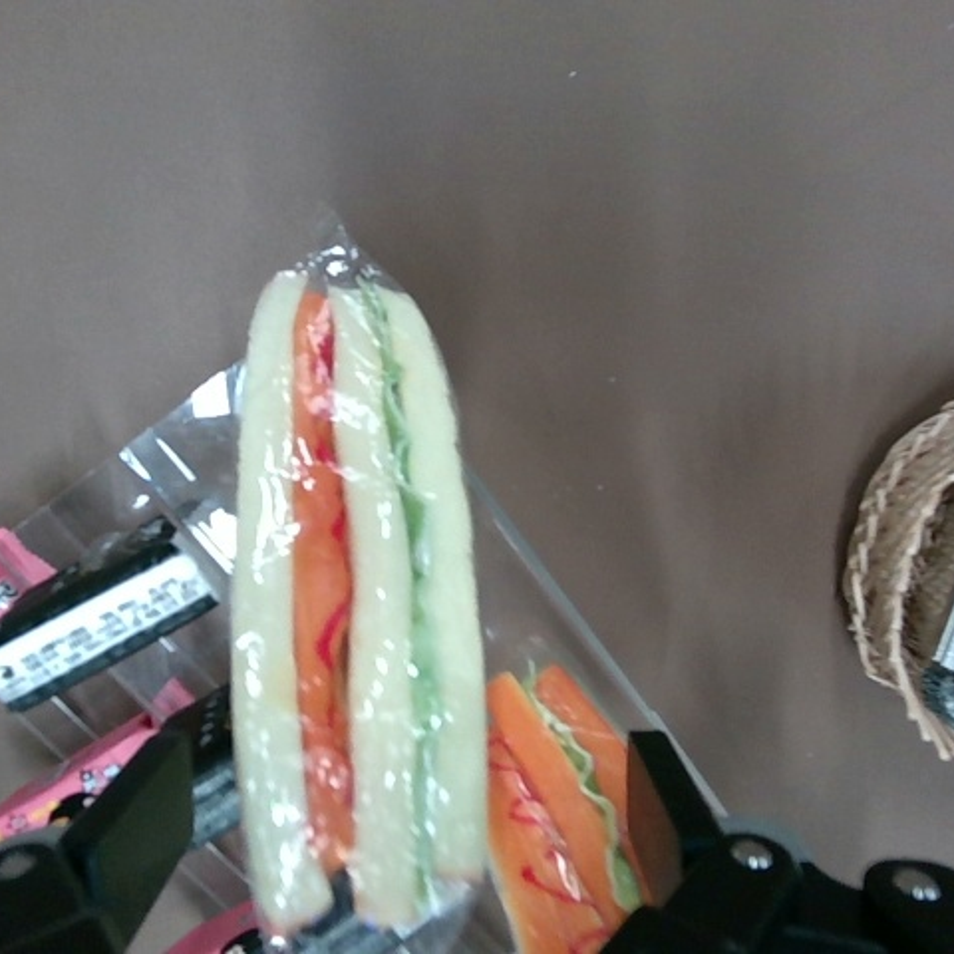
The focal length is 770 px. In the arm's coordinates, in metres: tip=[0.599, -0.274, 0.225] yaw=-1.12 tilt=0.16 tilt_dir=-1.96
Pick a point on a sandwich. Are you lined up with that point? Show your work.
Sandwich: pixel (352, 619)
Going straight down, the gripper lands at: (415, 741)
Error right in the picture ≈ -0.011 m
Error up in the picture ≈ 0.023 m
Picture right, in the arm's axes = (cos(yaw), sin(yaw)) = (cos(-1.12), sin(-1.12)) = (0.436, -0.900)
Picture up, in the arm's axes = (-sin(yaw), cos(yaw)) = (0.900, 0.436)
Move = error right × picture right + error up × picture up = -0.011 × (0.436, -0.900) + 0.023 × (0.900, 0.436) = (0.016, 0.020) m
New position = tip + move = (0.599, -0.274) + (0.016, 0.020) = (0.615, -0.254) m
Distance to move = √(0.016² + 0.020²) = 0.026 m
Lined up (within 0.02 m)? 0.026 ≥ 0.02, so no
